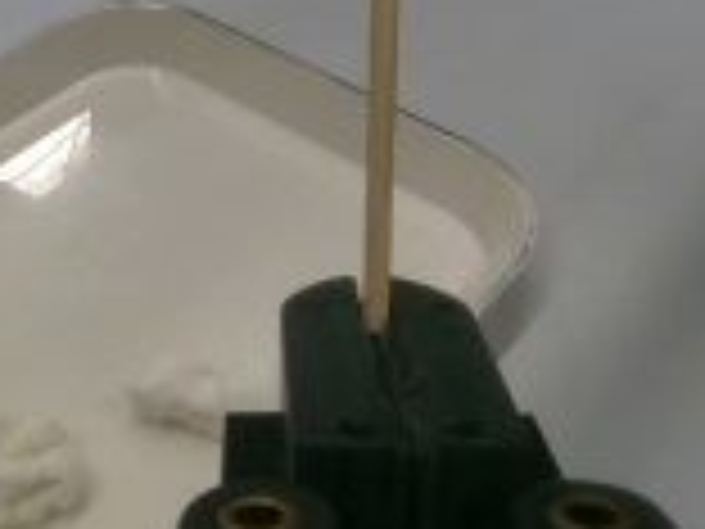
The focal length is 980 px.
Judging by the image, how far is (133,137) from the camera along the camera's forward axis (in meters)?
0.27

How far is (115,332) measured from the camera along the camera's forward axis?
8.60 inches

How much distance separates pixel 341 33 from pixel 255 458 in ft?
0.80

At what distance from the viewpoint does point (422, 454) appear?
0.08 meters

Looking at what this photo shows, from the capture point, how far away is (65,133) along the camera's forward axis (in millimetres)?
266

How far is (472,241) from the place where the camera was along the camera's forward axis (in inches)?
9.67

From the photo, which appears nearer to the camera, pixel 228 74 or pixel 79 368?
pixel 79 368

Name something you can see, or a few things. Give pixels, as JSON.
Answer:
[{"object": "skewer", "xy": [386, 33]}]

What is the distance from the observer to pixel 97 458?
19.5cm

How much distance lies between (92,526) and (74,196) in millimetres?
97

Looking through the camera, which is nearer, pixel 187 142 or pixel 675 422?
pixel 675 422

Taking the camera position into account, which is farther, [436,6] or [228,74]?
[436,6]

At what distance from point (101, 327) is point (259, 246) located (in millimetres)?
44

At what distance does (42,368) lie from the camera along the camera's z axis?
21.0 centimetres

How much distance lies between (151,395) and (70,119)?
10.4 centimetres

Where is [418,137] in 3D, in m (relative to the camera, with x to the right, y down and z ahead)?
(0.016, -0.032, 0.252)

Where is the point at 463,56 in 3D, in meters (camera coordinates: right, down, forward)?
(0.033, -0.063, 0.307)

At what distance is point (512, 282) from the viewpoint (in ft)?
0.79
